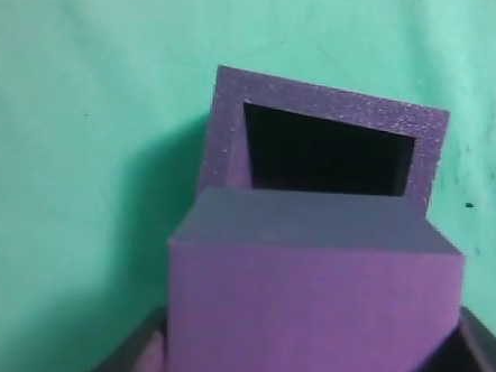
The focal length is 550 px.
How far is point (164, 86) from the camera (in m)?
0.270
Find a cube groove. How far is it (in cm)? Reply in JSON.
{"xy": [329, 155], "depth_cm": 25.6}
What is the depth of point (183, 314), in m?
0.099
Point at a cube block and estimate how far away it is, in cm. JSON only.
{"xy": [314, 346], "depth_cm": 10.2}
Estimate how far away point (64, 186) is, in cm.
28.0
